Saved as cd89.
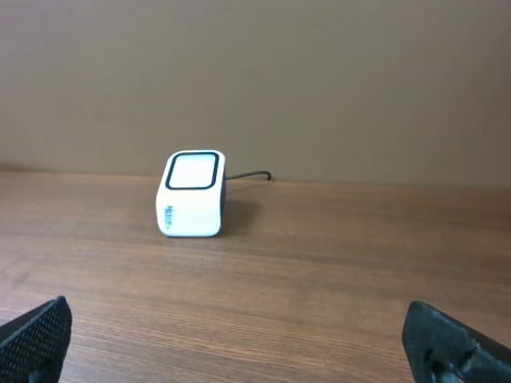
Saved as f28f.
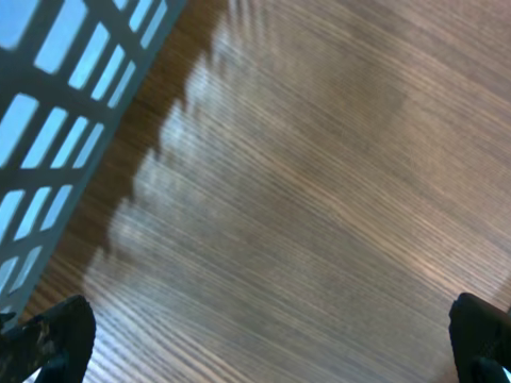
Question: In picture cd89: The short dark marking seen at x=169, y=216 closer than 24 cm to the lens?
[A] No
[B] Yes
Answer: A

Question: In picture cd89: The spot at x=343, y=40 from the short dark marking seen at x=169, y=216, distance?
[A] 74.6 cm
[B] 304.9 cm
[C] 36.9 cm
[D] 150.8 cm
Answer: C

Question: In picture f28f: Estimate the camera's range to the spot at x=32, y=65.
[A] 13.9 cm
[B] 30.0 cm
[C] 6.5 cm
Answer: A

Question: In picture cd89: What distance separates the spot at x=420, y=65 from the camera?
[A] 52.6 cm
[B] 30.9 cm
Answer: A

